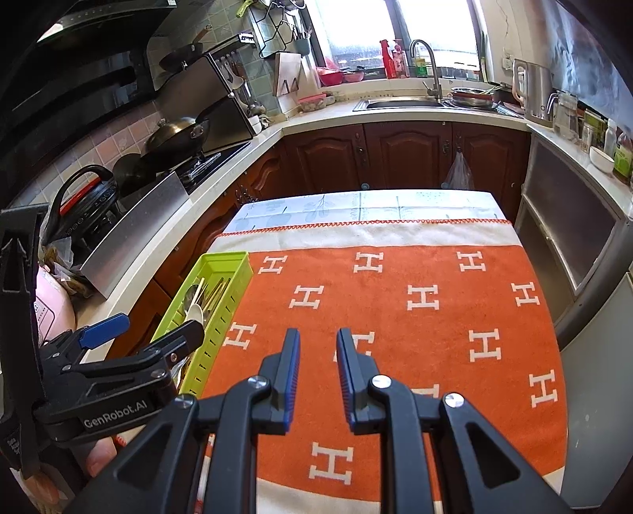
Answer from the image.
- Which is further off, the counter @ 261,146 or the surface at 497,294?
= counter @ 261,146
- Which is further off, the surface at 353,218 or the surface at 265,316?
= surface at 353,218
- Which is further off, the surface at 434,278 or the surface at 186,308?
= surface at 186,308
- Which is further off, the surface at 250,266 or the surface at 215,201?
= surface at 215,201
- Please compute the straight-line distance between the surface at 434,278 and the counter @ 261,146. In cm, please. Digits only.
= 75.0
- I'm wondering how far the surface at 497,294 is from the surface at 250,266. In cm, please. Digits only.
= 43.2
